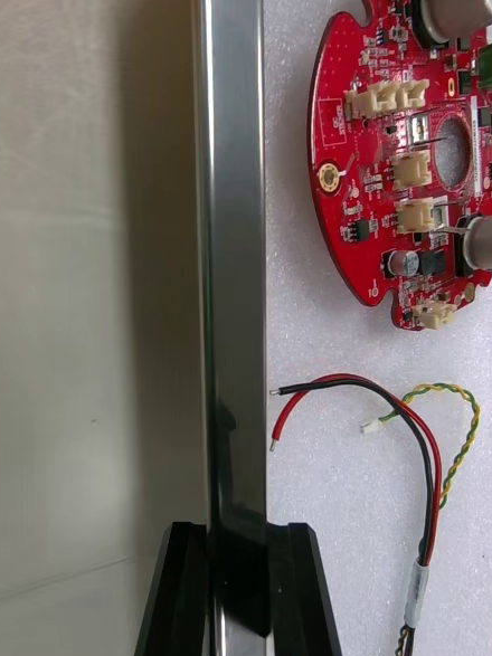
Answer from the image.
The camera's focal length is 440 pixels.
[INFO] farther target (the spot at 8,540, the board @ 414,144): the board @ 414,144
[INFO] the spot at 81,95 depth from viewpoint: 10 centimetres
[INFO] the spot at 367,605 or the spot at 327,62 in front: the spot at 327,62
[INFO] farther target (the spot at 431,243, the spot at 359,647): the spot at 359,647
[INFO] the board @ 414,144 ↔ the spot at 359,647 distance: 20 centimetres
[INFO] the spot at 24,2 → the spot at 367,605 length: 23 centimetres
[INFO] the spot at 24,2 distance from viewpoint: 9 centimetres
